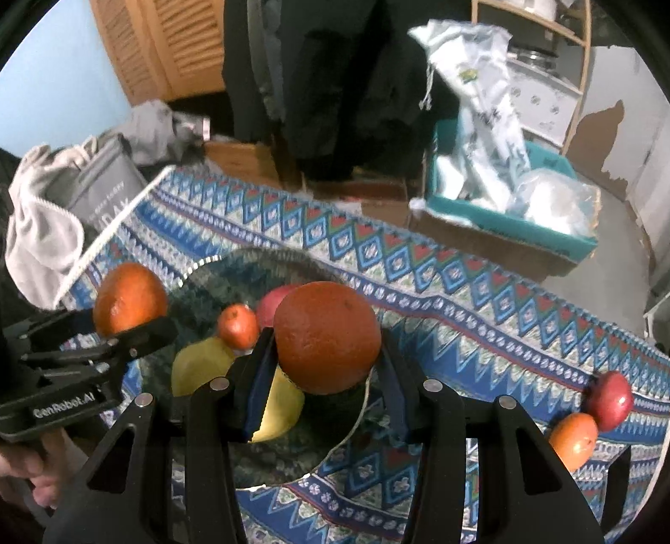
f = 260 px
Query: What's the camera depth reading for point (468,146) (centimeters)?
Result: Roughly 37.1 cm.
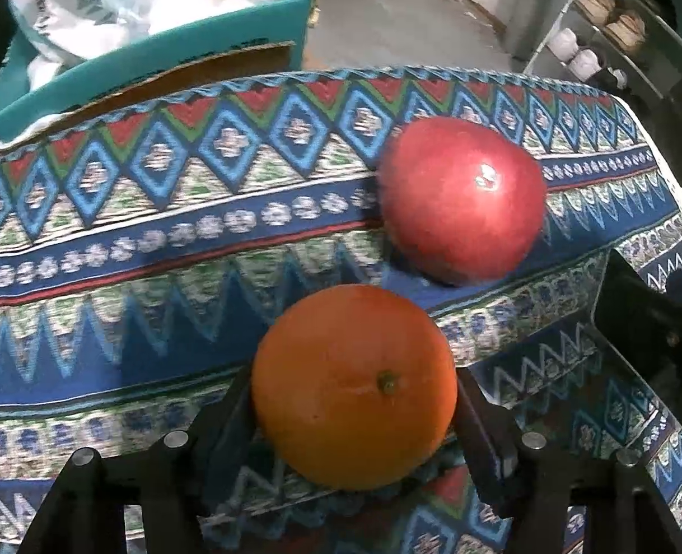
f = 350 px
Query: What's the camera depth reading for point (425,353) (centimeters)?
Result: Roughly 8.9 cm.
